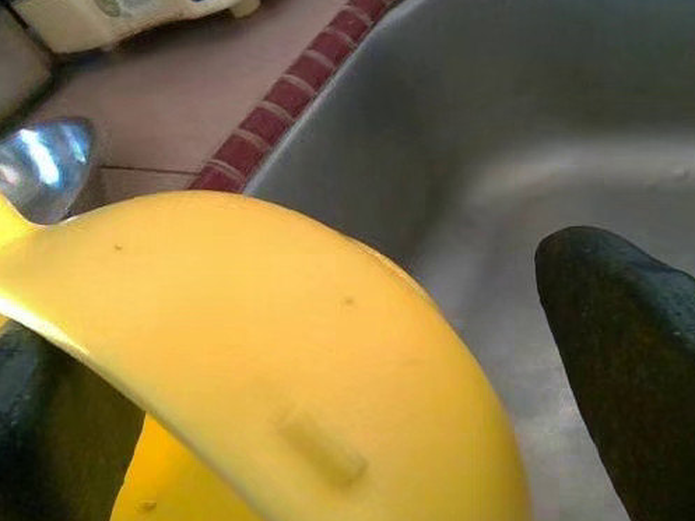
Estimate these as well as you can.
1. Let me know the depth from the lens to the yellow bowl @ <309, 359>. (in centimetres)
Approximately 6.7cm.
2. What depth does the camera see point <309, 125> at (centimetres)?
Depth: 25.6cm.
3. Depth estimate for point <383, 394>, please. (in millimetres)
68mm or so.
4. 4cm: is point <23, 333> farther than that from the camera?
yes
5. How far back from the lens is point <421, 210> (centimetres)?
33.8cm, roughly.
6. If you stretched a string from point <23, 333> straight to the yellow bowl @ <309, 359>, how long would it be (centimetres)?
About 3.3cm, straight-line.
